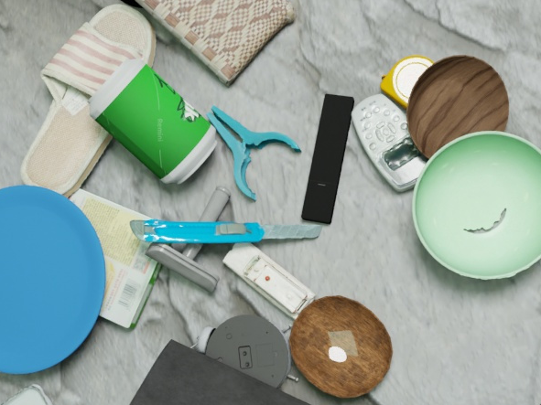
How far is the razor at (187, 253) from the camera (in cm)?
97.6
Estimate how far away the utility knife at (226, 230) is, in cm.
94.7
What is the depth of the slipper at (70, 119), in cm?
102.7
